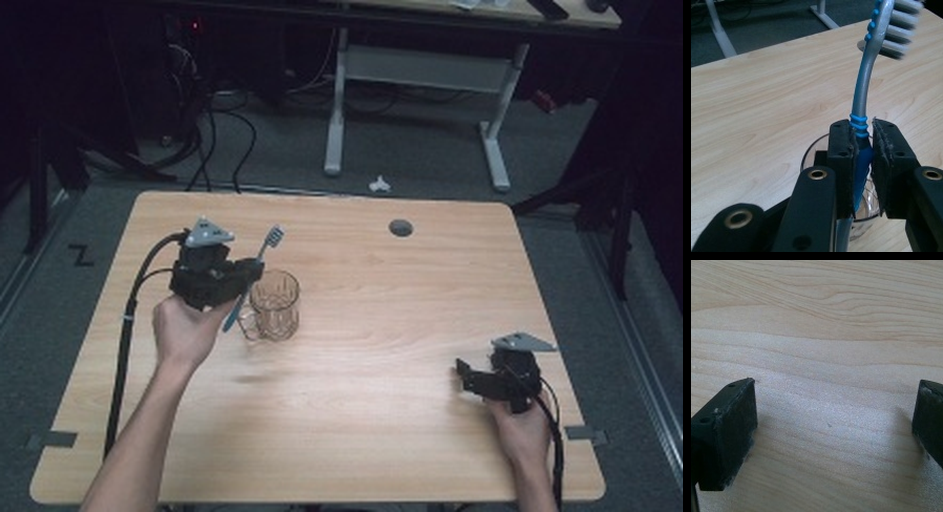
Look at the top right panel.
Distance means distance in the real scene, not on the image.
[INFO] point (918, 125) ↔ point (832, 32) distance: 27 cm
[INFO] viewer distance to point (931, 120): 34 cm
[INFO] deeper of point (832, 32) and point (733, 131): Point (832, 32)
